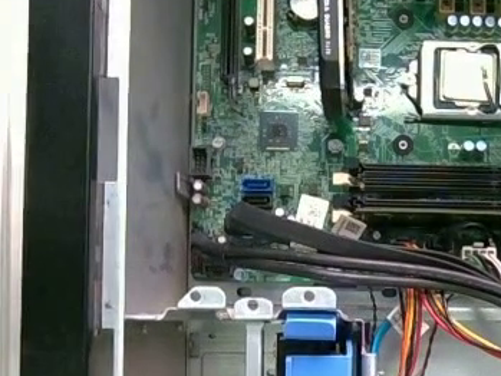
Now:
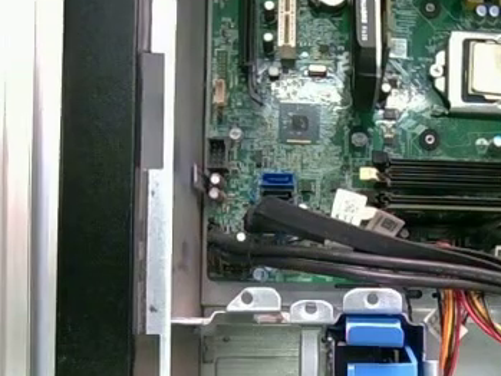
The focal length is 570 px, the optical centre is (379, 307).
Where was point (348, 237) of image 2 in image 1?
[311, 239]
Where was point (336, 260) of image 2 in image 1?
[300, 261]
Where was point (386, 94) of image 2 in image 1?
[360, 102]
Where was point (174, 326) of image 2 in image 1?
[127, 321]
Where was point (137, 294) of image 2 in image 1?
[93, 293]
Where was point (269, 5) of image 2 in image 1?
[248, 20]
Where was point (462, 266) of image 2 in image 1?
[420, 266]
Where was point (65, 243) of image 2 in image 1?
[28, 248]
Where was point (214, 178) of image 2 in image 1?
[197, 185]
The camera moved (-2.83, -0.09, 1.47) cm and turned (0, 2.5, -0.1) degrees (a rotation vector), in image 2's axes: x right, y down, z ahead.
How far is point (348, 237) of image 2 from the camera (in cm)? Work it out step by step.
In image 1: (311, 239)
Lens distortion: small
Corrected for the turn = (311, 239) rotated by (0, -2.5, 0.1) degrees = (286, 238)
Disparity in x = 286 - 348 = -62 px
Pixels from centre = 286 - 379 = -93 px
Depth = (focal length × move right - pixels from centre × move ahead) / disparity = (570 × (-2.83) - (-93) × 1.47) / (-62) = (-1613.1 - (-136.71)) / (-62) = -1476.39 / (-62) = 23.8 cm
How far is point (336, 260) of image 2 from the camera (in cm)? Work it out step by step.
In image 1: (300, 261)
Lens distortion: small
Corrected for the turn = (300, 261) rotated by (0, -2.5, 0.1) degrees = (275, 261)
Disparity in x = 275 - 336 = -61 px
Pixels from centre = 275 - 379 = -104 px
Depth = (focal length × move right - pixels from centre × move ahead) / disparity = (570 × (-2.83) - (-104) × 1.47) / (-61) = (-1613.1 - (-152.88)) / (-61) = -1460.22 / (-61) = 23.9 cm
